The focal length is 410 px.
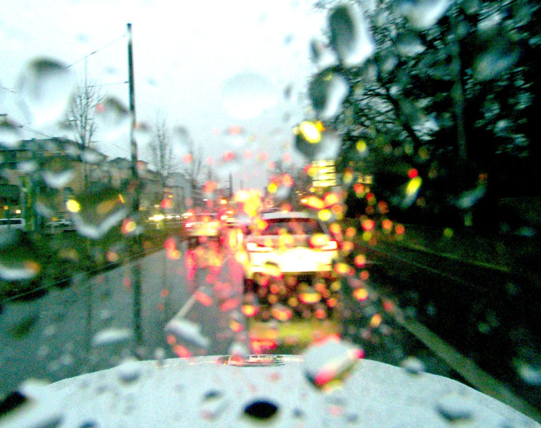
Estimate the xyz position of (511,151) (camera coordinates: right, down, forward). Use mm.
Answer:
(6184, -1607, 10881)

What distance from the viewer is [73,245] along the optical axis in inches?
756

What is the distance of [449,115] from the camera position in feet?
44.4

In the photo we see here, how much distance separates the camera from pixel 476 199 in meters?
12.6

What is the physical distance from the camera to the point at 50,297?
756 centimetres

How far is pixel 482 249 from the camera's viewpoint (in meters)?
9.12

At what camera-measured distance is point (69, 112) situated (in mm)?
12801

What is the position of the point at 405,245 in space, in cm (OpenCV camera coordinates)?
(448, 102, 1407)

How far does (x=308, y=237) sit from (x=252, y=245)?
1.00 meters

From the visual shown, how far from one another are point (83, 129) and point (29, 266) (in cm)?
453

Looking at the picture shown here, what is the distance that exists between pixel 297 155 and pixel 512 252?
27439 mm

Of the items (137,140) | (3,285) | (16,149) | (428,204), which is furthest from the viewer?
(16,149)

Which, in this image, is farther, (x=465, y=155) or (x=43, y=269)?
(x=465, y=155)

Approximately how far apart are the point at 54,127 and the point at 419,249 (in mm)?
12111

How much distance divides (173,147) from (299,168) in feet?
68.0

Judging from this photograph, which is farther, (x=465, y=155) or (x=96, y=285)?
(x=465, y=155)

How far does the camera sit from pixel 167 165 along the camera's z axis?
22273 mm

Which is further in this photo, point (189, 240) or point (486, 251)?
point (189, 240)

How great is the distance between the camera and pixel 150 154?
2255 centimetres

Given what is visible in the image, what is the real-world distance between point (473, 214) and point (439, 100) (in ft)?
12.3

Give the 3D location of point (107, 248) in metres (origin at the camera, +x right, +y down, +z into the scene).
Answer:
(-6.87, 1.40, 16.60)

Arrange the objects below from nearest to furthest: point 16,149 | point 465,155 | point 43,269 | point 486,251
point 486,251, point 43,269, point 465,155, point 16,149

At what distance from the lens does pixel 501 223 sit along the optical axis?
10.2 metres
